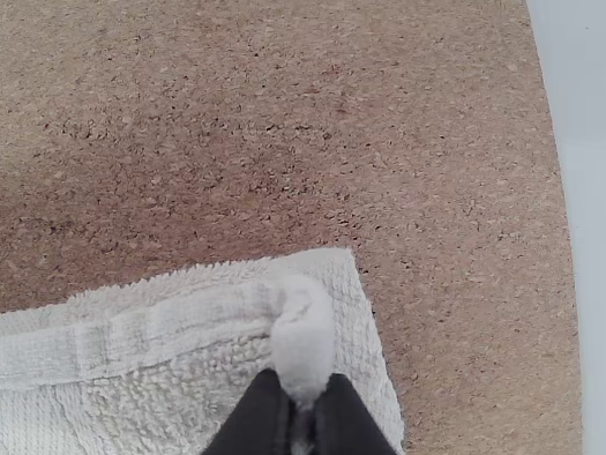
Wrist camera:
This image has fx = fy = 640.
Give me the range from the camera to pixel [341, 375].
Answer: 0.090 meters
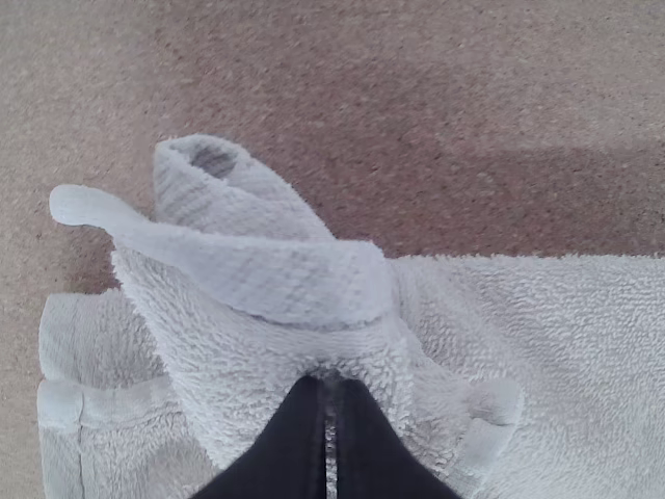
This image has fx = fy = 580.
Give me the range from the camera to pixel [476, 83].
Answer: 0.158 meters
